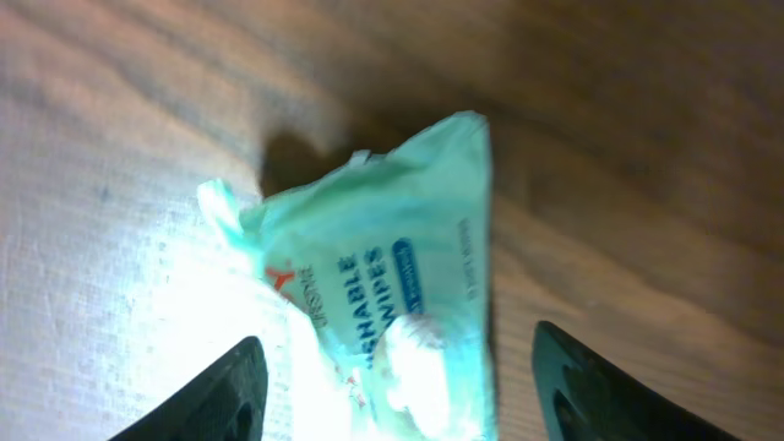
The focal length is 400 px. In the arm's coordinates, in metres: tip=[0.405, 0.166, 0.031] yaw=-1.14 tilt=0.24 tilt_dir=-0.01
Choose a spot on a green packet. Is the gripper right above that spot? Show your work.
Green packet: pixel (363, 243)
Going straight down, the gripper lands at: (383, 340)
Gap right in the picture ≈ -0.005 m
Gap up in the picture ≈ 0.025 m
Picture right, in the arm's axes = (cos(yaw), sin(yaw)) = (cos(-1.14), sin(-1.14)) = (0.418, -0.909)
Picture up, in the arm's axes = (-sin(yaw), cos(yaw)) = (0.909, 0.418)
Move = gap right · picture right + gap up · picture up = -0.005 · (0.418, -0.909) + 0.025 · (0.909, 0.418) = (0.021, 0.015) m
New position = tip + move = (0.405, 0.166) + (0.021, 0.015) = (0.426, 0.181) m
Length of the move = √(0.021² + 0.015²) = 0.026 m
Lined up (within 0.02 m)? 0.026 ≥ 0.02, so no
